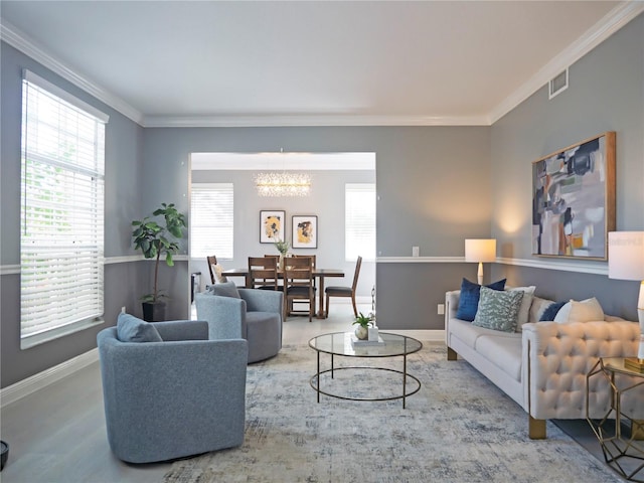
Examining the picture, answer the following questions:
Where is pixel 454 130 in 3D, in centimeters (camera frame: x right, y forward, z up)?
(166, 551, 140)

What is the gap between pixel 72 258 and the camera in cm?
413

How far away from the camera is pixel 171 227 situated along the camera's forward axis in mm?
5270

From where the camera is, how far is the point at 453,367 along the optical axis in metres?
4.20

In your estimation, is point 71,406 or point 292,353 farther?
point 292,353

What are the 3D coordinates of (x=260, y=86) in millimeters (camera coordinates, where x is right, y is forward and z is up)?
(-624, 4414, 1568)

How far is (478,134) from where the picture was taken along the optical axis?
550 cm

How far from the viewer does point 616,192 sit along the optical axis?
121 inches

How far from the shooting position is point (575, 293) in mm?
3574

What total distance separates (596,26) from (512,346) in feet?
7.86

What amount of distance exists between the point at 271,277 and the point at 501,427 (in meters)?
4.30

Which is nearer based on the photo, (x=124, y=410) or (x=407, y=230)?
(x=124, y=410)

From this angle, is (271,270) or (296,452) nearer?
(296,452)

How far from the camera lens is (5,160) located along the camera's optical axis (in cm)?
324

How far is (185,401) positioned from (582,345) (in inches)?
89.5

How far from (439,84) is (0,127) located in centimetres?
376

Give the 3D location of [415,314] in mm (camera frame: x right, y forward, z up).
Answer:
(1169, 5500, -917)

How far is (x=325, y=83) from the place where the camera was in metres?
4.32

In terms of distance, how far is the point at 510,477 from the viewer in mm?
2238

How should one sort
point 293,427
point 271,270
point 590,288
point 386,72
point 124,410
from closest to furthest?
point 124,410 < point 293,427 < point 590,288 < point 386,72 < point 271,270

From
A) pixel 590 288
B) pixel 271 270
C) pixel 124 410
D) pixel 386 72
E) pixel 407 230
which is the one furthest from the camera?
pixel 271 270

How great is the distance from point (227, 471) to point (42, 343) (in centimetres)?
231

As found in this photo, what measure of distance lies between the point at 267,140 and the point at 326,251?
3.55 metres
